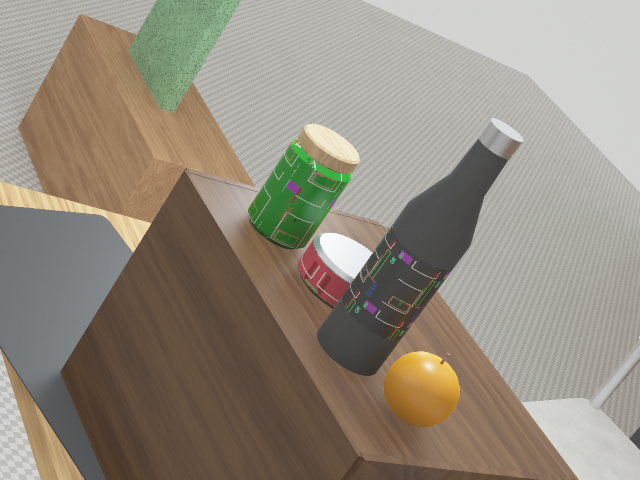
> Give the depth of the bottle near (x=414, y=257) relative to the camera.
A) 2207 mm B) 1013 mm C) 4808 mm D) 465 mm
B
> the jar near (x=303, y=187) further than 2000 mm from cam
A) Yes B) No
B
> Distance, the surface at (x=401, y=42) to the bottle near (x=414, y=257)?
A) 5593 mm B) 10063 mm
A
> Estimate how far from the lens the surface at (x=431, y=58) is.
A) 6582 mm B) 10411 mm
A
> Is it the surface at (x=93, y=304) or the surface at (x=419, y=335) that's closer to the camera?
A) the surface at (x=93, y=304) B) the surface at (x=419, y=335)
B
